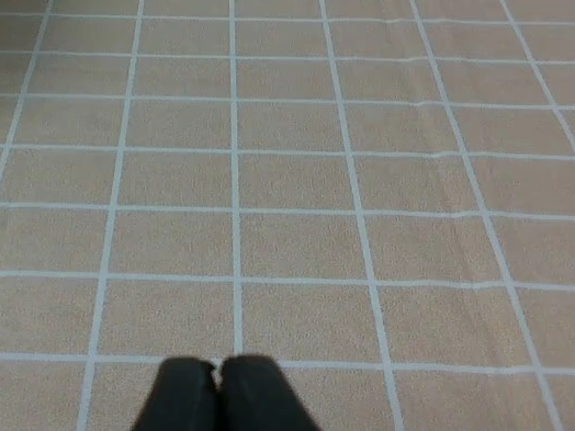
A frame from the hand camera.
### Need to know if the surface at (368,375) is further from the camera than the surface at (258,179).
Nope.

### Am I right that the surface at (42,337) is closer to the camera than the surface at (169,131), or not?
Yep.

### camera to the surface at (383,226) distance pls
About 389 mm.

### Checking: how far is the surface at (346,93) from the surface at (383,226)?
About 93 mm.

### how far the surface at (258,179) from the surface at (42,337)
About 118 mm.

